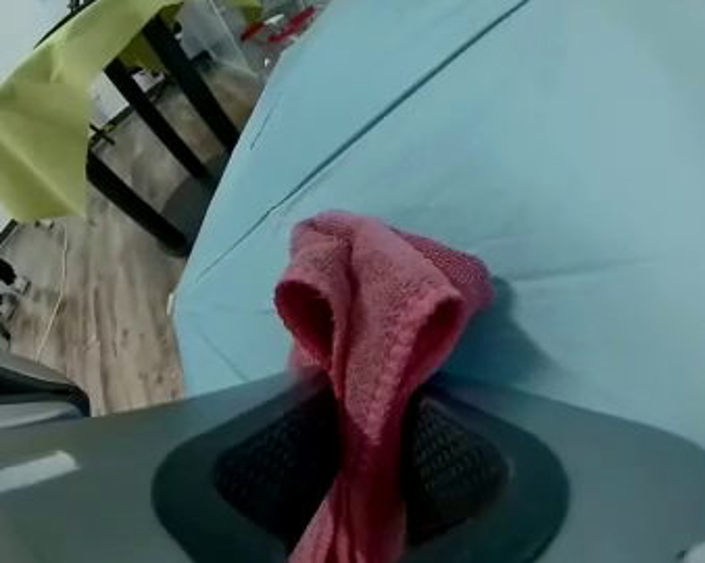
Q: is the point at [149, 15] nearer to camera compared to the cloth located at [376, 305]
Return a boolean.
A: False
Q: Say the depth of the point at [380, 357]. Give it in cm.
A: 8.8 cm.
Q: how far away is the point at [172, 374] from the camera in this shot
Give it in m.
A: 0.895 m.
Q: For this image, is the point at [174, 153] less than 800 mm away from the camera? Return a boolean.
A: False
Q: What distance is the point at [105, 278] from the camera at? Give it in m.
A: 1.238 m.
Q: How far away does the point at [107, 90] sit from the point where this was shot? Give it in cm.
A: 215.7 cm.
